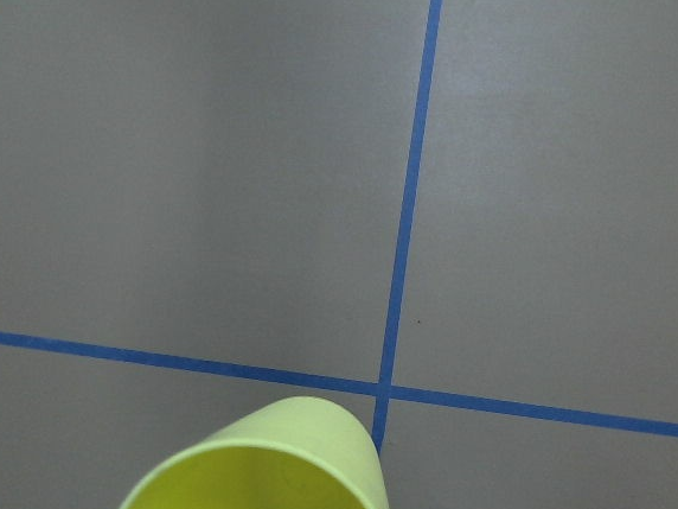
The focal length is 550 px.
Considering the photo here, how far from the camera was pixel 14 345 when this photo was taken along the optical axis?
43.8 cm

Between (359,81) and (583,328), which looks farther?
(359,81)

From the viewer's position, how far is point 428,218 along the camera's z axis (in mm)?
449

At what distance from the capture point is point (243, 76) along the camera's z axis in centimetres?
47.3

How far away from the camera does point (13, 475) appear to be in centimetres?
42.1

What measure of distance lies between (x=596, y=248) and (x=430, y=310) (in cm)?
14.5

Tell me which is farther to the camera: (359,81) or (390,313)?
(359,81)

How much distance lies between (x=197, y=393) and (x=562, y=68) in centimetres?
40.7

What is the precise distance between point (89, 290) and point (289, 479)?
0.979ft

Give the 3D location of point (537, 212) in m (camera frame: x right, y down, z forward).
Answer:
(0.163, -0.034, 0.448)

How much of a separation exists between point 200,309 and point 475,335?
0.22 meters

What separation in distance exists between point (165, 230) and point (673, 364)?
1.379 feet

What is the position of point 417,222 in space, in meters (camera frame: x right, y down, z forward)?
(0.065, -0.026, 0.449)

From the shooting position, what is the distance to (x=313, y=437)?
174 mm

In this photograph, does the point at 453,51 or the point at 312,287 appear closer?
the point at 312,287

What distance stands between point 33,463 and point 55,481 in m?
0.02

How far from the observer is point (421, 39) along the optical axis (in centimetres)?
47.6

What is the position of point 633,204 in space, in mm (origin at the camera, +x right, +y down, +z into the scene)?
(242, -41, 448)

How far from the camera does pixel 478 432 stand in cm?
42.0

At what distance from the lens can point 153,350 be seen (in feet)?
1.43

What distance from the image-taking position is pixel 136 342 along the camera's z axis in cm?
43.7
